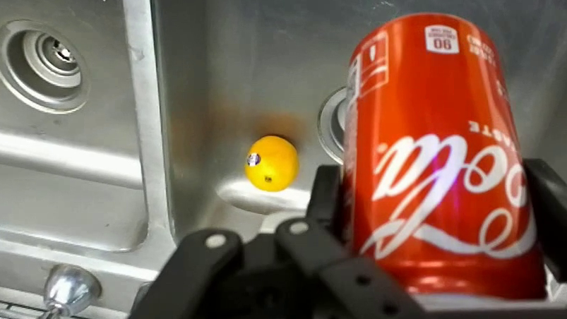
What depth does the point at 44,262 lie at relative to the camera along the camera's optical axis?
604 millimetres

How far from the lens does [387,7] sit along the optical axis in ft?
1.549

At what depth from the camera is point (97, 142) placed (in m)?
0.649

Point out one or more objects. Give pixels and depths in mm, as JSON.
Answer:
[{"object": "sink", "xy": [138, 69], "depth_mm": 426}, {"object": "fruit", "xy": [274, 163], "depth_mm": 555}, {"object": "red can", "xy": [438, 154], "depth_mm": 134}]

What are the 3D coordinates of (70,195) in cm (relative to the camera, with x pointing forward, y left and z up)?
(63.5, 24.7, -4.2)

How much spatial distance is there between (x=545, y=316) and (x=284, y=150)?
0.483m

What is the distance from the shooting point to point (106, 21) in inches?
21.80

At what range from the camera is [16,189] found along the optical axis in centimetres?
64.1

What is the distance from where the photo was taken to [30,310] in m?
0.669

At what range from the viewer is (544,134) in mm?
478

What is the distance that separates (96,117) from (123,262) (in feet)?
0.581

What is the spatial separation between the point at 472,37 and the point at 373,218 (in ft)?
0.236

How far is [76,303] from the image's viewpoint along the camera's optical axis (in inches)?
23.67

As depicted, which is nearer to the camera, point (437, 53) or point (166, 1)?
point (437, 53)

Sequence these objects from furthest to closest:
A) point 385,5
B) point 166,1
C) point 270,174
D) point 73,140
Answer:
point 73,140 → point 270,174 → point 385,5 → point 166,1

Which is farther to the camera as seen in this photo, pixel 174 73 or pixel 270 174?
pixel 270 174

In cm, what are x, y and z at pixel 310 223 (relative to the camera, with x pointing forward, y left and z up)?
(12.4, -0.7, -1.5)

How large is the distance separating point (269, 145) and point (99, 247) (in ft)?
0.706
